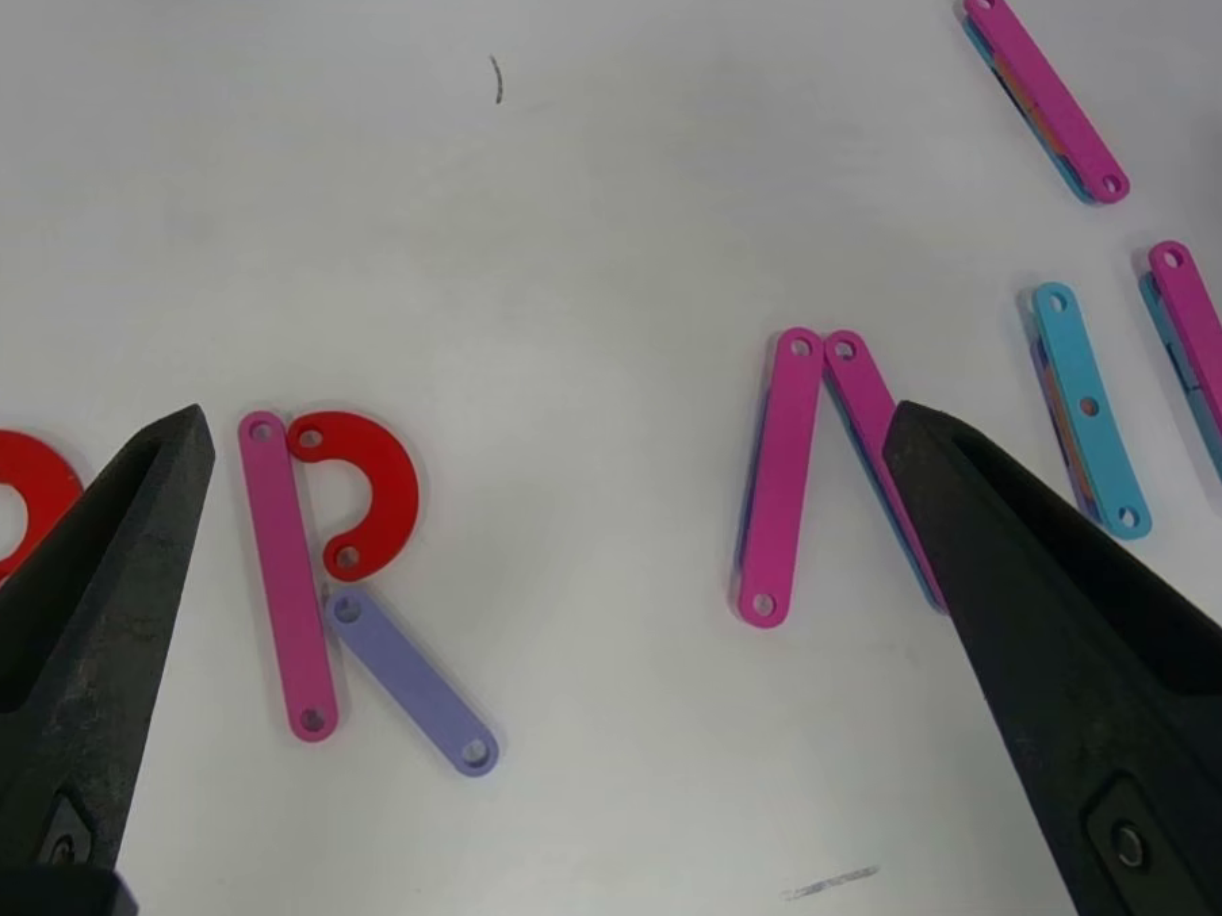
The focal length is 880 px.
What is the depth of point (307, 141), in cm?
40.1
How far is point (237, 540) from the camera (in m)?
0.342
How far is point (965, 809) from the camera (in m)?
0.337
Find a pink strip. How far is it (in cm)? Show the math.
Position in the image: (283, 547)
Edge pixels: (259, 411), (317, 740)
Span in the image = √((317 − 259)² + (740 − 411)²) = 334 px
True span ≈ 13.1 cm
Depth = focal length × true span / span in the image = 880 × 13.1 / 334 = 34.5 cm
